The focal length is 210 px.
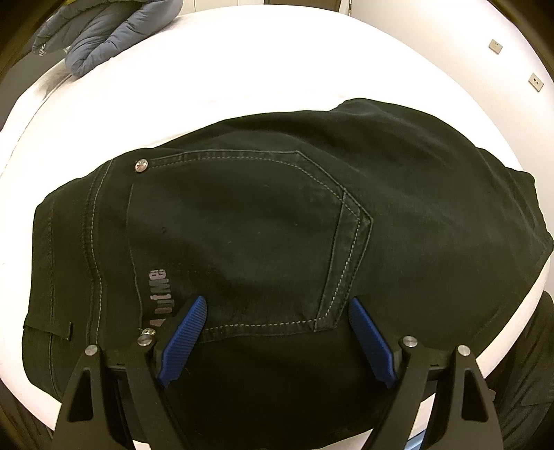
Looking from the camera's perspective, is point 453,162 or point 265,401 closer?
point 265,401

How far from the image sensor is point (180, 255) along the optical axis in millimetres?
134

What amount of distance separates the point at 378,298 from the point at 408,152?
0.137 m

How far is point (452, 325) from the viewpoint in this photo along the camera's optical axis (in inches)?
4.75

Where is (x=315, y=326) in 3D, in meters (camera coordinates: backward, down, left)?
(-0.126, 0.055, -0.024)

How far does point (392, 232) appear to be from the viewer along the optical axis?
0.137 meters

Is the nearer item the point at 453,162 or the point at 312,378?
the point at 312,378

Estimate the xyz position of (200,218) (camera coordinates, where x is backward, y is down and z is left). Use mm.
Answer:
(-141, -14, 54)

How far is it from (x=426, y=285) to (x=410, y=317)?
0.092ft

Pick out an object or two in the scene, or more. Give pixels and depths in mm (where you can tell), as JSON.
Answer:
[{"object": "black pants", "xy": [277, 235], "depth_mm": 140}, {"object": "back pocket", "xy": [239, 239], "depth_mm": 138}, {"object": "shiny metal rivet", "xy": [141, 165]}, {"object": "white bed", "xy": [242, 69]}]

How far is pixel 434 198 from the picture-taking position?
0.497 ft

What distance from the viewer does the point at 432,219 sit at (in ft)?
0.472

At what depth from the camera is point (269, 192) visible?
5.56 inches

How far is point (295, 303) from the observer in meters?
0.129

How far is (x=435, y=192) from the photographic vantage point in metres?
0.153

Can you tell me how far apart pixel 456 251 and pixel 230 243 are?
7.36 inches

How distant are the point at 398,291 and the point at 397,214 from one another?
57 millimetres
